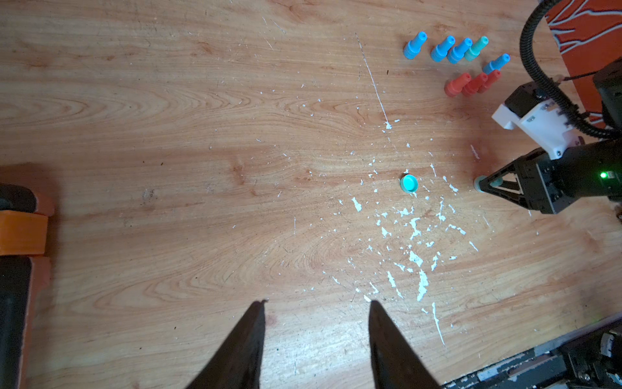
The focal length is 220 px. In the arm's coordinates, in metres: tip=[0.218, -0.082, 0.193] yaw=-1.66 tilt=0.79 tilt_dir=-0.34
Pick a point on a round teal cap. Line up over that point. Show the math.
Round teal cap: pixel (409, 183)
Where the gripper would land: (277, 277)
Error right in the image ≈ 0.196 m
Error up in the image ≈ 0.124 m
Image right, in the arm's axes = (cos(yaw), sin(yaw)) = (cos(-1.66), sin(-1.66)) = (-0.089, -0.996)
Image up, in the arm's axes = (-sin(yaw), cos(yaw)) = (0.996, -0.089)
Move = error right × image right + error up × image up = 0.196 × (-0.089, -0.996) + 0.124 × (0.996, -0.089) = (0.106, -0.206) m
Target = tip + move = (0.218, -0.082) + (0.106, -0.206) = (0.324, -0.288) m
Length of the move = √(0.106² + (-0.206)²) = 0.232 m
Lined up before moving (within 0.02 m)? 0.232 ≥ 0.02, so no
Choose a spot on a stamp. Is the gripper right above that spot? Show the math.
Stamp: pixel (477, 183)
Where the gripper would land: (277, 277)
Error right in the image ≈ 0.329 m
Error up in the image ≈ 0.132 m
Image right, in the arm's axes = (cos(yaw), sin(yaw)) = (cos(-1.66), sin(-1.66)) = (-0.089, -0.996)
Image up, in the arm's axes = (-sin(yaw), cos(yaw)) = (0.996, -0.089)
Move = error right × image right + error up × image up = 0.329 × (-0.089, -0.996) + 0.132 × (0.996, -0.089) = (0.102, -0.339) m
Target = tip + move = (0.218, -0.082) + (0.102, -0.339) = (0.320, -0.421) m
Length of the move = √(0.102² + (-0.339)²) = 0.354 m
Lined up (within 0.02 m)? 0.354 ≥ 0.02, so no
